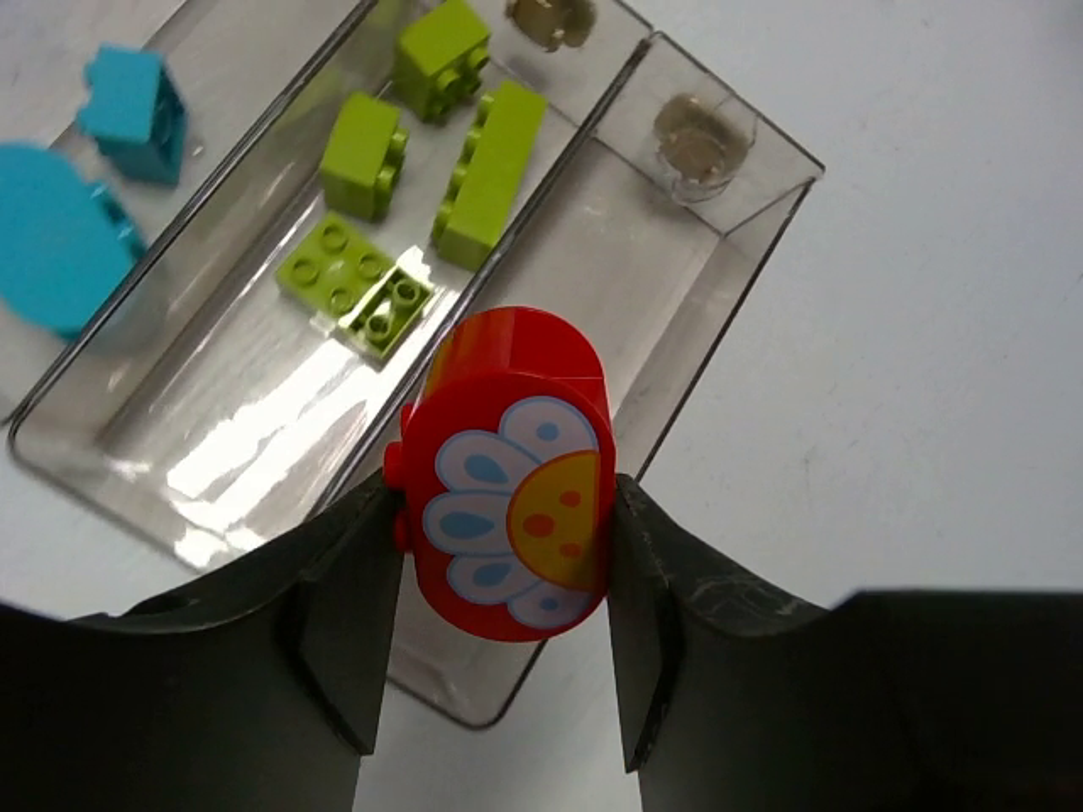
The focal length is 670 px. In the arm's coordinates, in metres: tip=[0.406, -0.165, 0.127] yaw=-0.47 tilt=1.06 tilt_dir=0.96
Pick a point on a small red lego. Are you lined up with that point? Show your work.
Small red lego: at (501, 464)
Spot straight below the gripper: (504, 487)
Error right in the picture: about -0.007 m
Error up in the picture: about 0.003 m
Picture right, in the arm's axes = (cos(yaw), sin(yaw)) = (cos(-0.47), sin(-0.47)) = (0.892, -0.453)
Picture up, in the arm's axes = (-sin(yaw), cos(yaw)) = (0.453, 0.892)
Move = error right * picture right + error up * picture up = -0.007 * (0.892, -0.453) + 0.003 * (0.453, 0.892) = (-0.005, 0.006) m
New position = tip + move = (0.406, -0.165) + (-0.005, 0.006) = (0.401, -0.159) m
Length of the move = sqrt((-0.005)^2 + 0.006^2) = 0.008 m
Lined up (within 0.02 m)? 0.008 < 0.02, so yes
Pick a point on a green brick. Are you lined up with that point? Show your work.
Green brick: at (366, 144)
Spot straight below the gripper: (504, 487)
Error right in the picture: about -0.036 m
Error up in the picture: about 0.122 m
Picture right, in the arm's axes = (cos(yaw), sin(yaw)) = (cos(-0.47), sin(-0.47)) = (0.892, -0.453)
Picture up, in the arm's axes = (-sin(yaw), cos(yaw)) = (0.453, 0.892)
Move = error right * picture right + error up * picture up = -0.036 * (0.892, -0.453) + 0.122 * (0.453, 0.892) = (0.023, 0.125) m
New position = tip + move = (0.406, -0.165) + (0.023, 0.125) = (0.429, -0.040) m
Length of the move = sqrt(0.023^2 + 0.125^2) = 0.127 m
Lined up (within 0.02 m)? 0.127 >= 0.02, so no
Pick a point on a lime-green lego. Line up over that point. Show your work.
Lime-green lego: at (491, 168)
Spot straight below the gripper: (504, 487)
Error right in the picture: about 0.009 m
Error up in the picture: about 0.119 m
Picture right, in the arm's axes = (cos(yaw), sin(yaw)) = (cos(-0.47), sin(-0.47)) = (0.892, -0.453)
Picture up, in the arm's axes = (-sin(yaw), cos(yaw)) = (0.453, 0.892)
Move = error right * picture right + error up * picture up = 0.009 * (0.892, -0.453) + 0.119 * (0.453, 0.892) = (0.062, 0.102) m
New position = tip + move = (0.406, -0.165) + (0.062, 0.102) = (0.468, -0.063) m
Length of the move = sqrt(0.062^2 + 0.102^2) = 0.119 m
Lined up before the move (within 0.02 m)? 0.119 >= 0.02, so no
